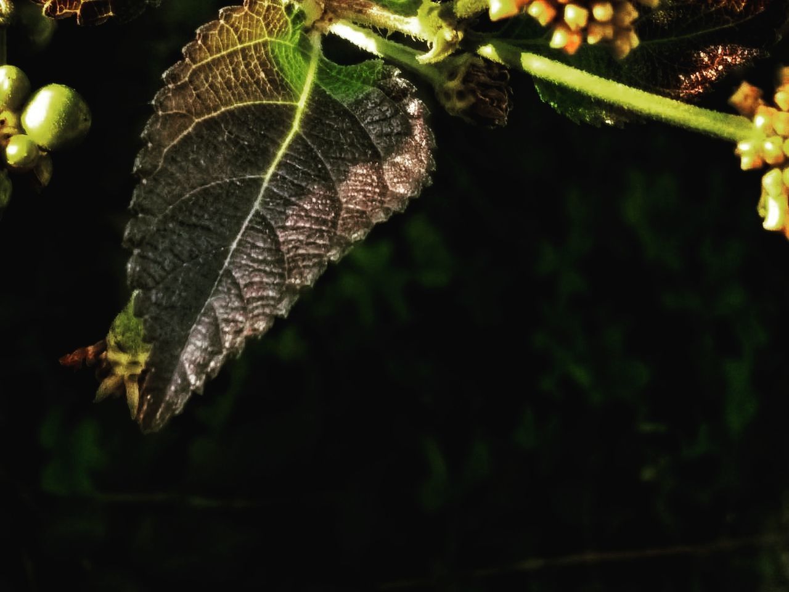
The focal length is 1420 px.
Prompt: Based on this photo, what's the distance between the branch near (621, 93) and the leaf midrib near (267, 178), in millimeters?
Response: Best guess: 34 mm.

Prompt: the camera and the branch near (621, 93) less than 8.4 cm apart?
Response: Nope

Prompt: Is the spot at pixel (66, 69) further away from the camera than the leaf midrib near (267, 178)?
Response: Yep

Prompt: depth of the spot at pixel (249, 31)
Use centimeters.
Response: The depth is 13.9 cm.

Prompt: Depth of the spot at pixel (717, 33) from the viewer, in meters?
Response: Roughly 0.149 m.

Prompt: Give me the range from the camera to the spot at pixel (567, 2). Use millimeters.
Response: The camera is 127 mm from the spot at pixel (567, 2).

